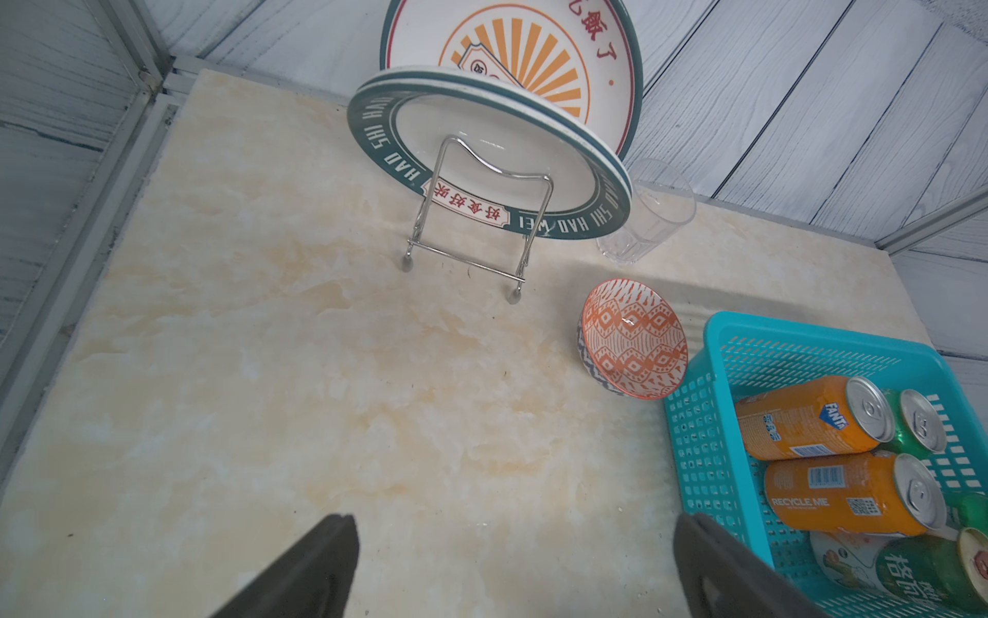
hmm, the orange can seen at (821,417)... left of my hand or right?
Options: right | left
right
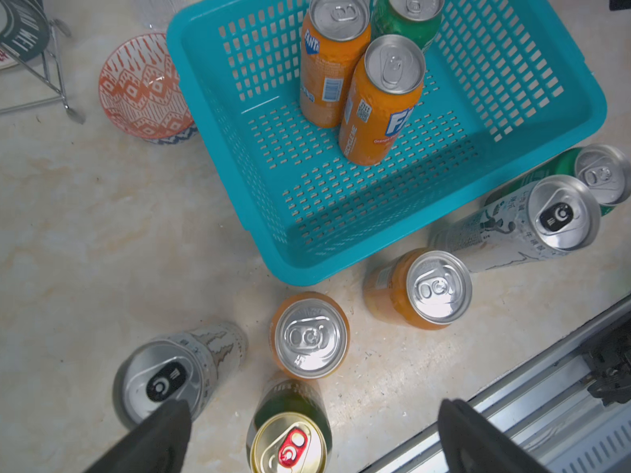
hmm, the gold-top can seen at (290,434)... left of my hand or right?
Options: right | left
left
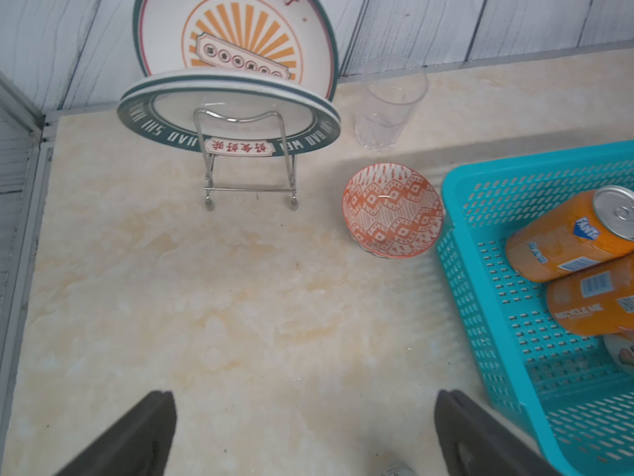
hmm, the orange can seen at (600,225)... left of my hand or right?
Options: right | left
right
